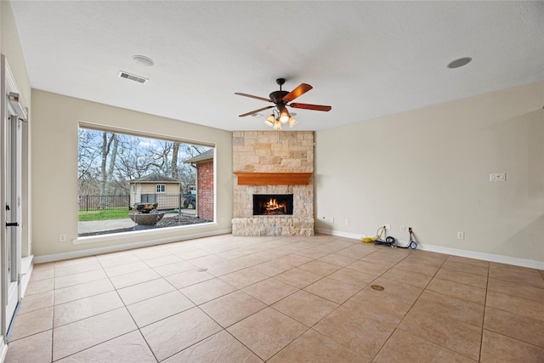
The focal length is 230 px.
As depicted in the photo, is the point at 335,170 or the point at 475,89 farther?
the point at 335,170

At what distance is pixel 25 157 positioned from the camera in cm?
332

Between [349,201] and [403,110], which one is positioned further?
[349,201]

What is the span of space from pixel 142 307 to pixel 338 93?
3891mm

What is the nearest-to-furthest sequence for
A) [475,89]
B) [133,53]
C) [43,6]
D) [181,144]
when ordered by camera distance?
[43,6], [133,53], [475,89], [181,144]

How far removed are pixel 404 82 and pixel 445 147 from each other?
173 centimetres

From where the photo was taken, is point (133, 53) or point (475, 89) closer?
point (133, 53)

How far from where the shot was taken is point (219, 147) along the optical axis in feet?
19.6

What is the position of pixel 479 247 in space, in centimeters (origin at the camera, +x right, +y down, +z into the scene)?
(348, 111, 387)

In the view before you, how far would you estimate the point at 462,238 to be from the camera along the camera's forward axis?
403cm

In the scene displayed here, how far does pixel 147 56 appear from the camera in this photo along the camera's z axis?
271cm

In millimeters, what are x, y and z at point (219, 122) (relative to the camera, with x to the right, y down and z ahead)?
(-1225, -1374, 5406)

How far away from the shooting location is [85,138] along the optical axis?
431 cm

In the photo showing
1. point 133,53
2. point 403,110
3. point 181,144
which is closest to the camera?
point 133,53

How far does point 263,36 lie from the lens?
7.68ft

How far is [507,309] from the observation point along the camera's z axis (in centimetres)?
231

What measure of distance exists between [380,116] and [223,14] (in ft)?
13.3

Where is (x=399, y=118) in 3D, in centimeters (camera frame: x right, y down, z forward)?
(264, -130, 479)

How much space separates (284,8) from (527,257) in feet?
15.8

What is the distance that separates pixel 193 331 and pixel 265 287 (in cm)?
102

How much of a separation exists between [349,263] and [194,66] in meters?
3.65

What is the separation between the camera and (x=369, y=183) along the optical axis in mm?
5266

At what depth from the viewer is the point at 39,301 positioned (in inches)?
96.6
